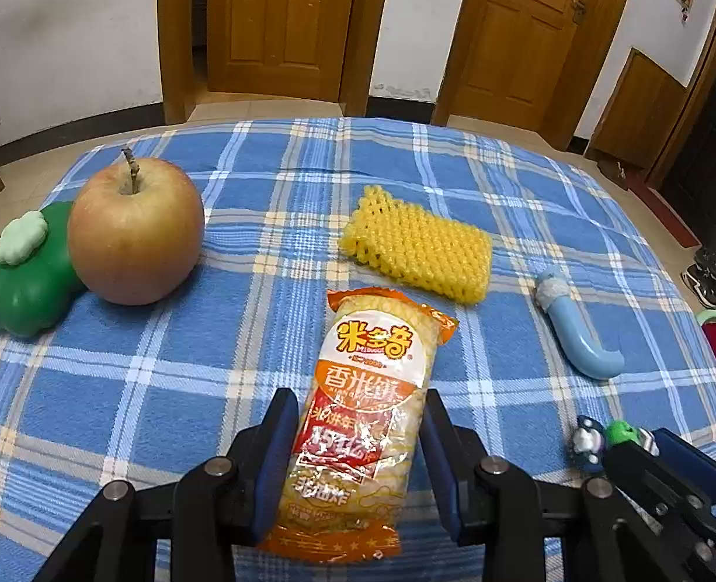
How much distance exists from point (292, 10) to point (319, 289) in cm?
186.5

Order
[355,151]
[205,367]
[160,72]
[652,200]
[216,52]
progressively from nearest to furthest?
1. [205,367]
2. [355,151]
3. [160,72]
4. [216,52]
5. [652,200]

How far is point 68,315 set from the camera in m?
0.141

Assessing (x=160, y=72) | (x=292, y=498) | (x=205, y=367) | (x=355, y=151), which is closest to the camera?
(x=292, y=498)

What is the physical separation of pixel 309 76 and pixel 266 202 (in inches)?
70.64

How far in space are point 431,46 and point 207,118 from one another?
1.121 meters

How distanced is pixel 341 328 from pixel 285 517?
0.064 metres

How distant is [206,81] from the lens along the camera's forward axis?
1740 mm

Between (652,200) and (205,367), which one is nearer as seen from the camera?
(205,367)

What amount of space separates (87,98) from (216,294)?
1.865 m

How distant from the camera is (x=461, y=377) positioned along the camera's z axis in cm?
15.3

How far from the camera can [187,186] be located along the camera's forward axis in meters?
0.143

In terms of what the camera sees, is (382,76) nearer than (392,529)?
No

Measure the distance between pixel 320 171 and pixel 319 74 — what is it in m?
1.739

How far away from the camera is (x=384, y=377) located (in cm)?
10.9

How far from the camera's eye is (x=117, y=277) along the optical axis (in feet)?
0.403

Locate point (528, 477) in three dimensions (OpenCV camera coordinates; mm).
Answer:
(39, 43, 68)

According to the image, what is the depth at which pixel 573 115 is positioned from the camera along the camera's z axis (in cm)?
172.9

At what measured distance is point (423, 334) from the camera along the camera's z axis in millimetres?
120

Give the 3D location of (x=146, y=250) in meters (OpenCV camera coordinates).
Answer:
(-0.084, -0.017, 0.125)

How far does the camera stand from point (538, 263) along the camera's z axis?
0.215m

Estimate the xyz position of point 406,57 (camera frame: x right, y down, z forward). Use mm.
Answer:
(221, -1091, 1413)
